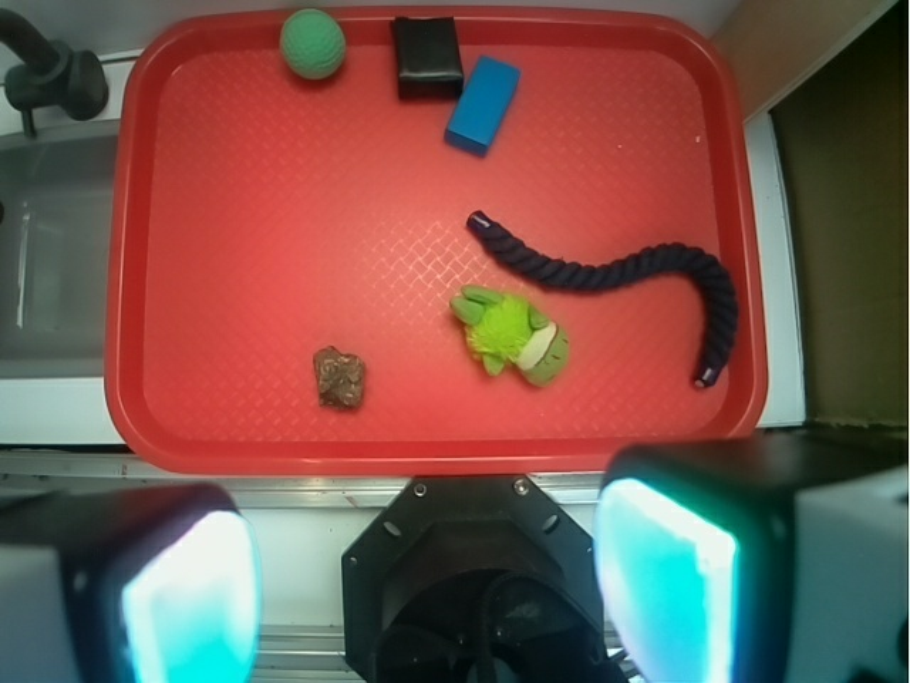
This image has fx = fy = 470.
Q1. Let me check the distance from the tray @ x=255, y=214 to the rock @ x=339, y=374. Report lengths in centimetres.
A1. 12.0 cm.

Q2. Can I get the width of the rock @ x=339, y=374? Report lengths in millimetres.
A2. 28 mm.

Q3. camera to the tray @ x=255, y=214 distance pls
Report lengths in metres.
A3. 0.296 m.

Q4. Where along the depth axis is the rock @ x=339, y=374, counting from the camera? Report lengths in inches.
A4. 10.6 in.

